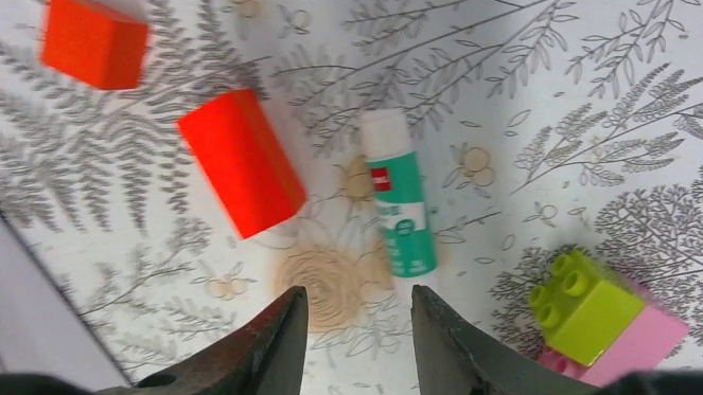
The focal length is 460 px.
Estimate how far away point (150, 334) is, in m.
0.23
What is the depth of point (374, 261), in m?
0.20
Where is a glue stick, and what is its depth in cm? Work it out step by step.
Location: (400, 208)
Opposite edges: (377, 210), (423, 200)
Apparent size = √((423 − 377)² + (210 − 200)²) = 47 px
Real size ≈ 1.7 cm
Depth = focal length × real size ÷ apparent size = 460 × 1.7 ÷ 47 = 16.6 cm
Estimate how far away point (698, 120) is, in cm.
16.7
